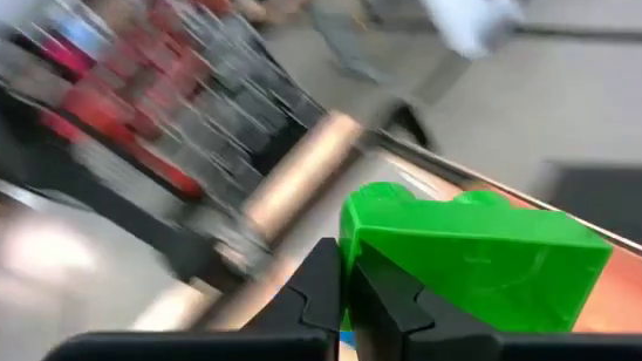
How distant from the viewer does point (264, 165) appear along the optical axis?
2.35m

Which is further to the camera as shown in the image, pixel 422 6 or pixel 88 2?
pixel 422 6

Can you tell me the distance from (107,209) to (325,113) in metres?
1.90

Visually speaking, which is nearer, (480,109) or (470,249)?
(470,249)

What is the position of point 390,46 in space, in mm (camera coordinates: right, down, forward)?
(472, -917, 2636)

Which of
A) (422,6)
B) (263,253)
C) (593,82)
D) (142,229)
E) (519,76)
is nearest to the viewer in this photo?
(142,229)

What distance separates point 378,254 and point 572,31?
82.42 inches

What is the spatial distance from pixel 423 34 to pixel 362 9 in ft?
3.04

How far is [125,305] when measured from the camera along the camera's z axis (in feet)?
8.27

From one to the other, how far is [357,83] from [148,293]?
1.96 meters

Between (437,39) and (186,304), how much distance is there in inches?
85.44

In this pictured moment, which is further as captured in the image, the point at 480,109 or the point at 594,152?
the point at 480,109

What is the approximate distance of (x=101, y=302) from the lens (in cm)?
274.7

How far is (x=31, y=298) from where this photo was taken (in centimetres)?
337.3

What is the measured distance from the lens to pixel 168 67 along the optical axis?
77.13 inches

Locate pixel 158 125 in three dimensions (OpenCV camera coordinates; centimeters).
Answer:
(-89.8, -30.0, 205.7)

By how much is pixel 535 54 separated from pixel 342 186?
5.173ft

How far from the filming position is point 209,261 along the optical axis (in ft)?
2.03

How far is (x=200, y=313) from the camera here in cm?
69.9

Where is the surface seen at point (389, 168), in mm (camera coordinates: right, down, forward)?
(96, -17, 542)

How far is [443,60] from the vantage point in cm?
218.3

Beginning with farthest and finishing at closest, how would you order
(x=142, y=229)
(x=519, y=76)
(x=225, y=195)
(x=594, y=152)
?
(x=225, y=195), (x=519, y=76), (x=594, y=152), (x=142, y=229)

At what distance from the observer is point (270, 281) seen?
66.0 centimetres
